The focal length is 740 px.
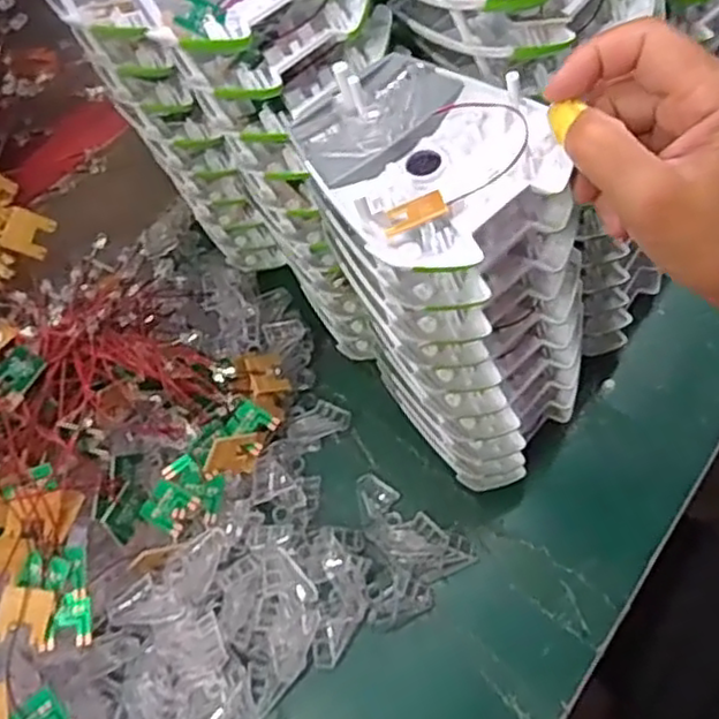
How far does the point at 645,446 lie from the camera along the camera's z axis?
18.86 inches

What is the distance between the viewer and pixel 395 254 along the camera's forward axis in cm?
27.8

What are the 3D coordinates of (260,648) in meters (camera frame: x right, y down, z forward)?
(-0.051, 0.156, 0.457)

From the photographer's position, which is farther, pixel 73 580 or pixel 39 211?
pixel 39 211

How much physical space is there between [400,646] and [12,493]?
22.6 centimetres

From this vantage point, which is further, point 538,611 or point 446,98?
point 538,611

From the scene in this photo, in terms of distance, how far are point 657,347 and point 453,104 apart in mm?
269

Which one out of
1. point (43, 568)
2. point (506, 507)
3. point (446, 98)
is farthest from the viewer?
point (506, 507)

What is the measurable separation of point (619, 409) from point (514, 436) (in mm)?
107

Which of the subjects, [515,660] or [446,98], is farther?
[515,660]

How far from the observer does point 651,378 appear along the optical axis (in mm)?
494

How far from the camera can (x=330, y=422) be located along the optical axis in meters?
0.500

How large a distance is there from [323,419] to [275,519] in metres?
0.066

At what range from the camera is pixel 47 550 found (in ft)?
1.387

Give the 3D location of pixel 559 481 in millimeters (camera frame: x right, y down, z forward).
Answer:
(128, 73, 477)

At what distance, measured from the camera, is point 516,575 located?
18.05 inches

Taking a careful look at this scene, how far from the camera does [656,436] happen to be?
0.481 meters

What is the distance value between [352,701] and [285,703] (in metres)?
0.037

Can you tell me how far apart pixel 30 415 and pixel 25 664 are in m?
0.122

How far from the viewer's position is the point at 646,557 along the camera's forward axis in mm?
450

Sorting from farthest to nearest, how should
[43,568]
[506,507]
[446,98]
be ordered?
[506,507] → [43,568] → [446,98]

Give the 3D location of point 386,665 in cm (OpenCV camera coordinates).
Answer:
(1.9, 16.8, 45.7)

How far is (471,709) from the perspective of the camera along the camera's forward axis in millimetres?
441
